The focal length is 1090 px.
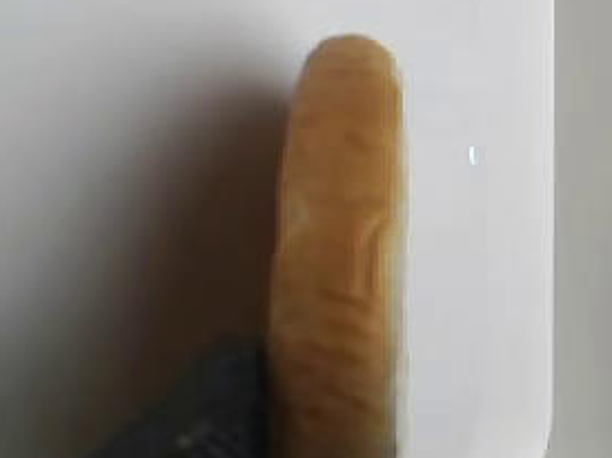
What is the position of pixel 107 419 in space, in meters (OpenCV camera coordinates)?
(-0.028, 0.027, 0.164)

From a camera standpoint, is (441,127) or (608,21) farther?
(608,21)

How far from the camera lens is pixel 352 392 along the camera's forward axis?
0.117m

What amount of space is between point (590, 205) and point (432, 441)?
0.218ft

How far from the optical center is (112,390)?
0.163 metres

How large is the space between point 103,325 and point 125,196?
0.018 metres

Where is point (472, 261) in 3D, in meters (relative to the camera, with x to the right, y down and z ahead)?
(0.036, 0.007, 0.232)

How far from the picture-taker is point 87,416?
0.161 meters

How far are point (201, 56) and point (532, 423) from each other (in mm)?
145

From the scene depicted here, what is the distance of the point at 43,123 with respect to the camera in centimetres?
14.6

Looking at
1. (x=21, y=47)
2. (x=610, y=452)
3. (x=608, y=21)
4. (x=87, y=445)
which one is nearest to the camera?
(x=21, y=47)

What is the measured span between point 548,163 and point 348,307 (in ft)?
0.471

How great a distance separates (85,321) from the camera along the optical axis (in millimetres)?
157

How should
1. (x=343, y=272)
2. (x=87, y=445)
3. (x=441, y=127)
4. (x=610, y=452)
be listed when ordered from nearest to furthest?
(x=343, y=272) → (x=87, y=445) → (x=441, y=127) → (x=610, y=452)

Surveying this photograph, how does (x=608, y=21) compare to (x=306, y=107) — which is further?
(x=608, y=21)

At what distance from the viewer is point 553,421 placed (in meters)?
0.273

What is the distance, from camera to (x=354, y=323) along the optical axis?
0.386ft

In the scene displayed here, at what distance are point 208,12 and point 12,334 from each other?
0.173 ft

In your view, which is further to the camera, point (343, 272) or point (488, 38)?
point (488, 38)

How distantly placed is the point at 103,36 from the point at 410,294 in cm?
9.0

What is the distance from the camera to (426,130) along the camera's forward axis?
21.0cm

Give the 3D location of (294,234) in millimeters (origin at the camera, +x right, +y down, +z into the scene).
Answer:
(-1, 1, 121)

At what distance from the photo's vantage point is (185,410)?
0.333 feet
